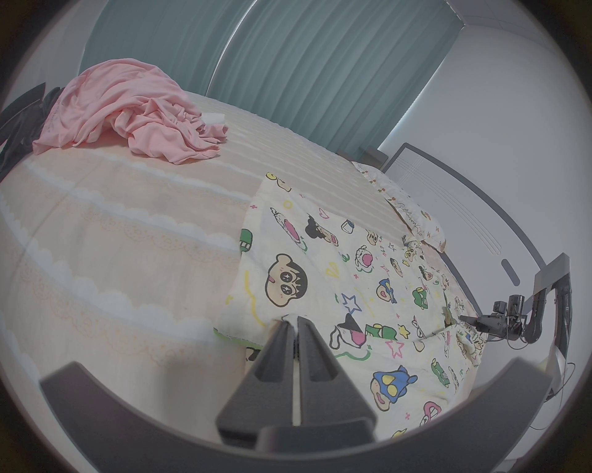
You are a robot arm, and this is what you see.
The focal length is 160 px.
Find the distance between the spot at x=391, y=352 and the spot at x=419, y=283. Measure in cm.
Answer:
About 24.4 centimeters.
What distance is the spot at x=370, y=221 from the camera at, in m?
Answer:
It's 0.382 meters away.
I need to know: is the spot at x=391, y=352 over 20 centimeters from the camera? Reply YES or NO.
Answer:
NO
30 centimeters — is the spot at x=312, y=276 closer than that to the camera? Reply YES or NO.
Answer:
YES
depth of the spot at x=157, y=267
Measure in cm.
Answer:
Roughly 9.2 centimeters from the viewpoint.
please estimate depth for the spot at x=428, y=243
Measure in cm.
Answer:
It's roughly 63.7 centimeters from the lens.
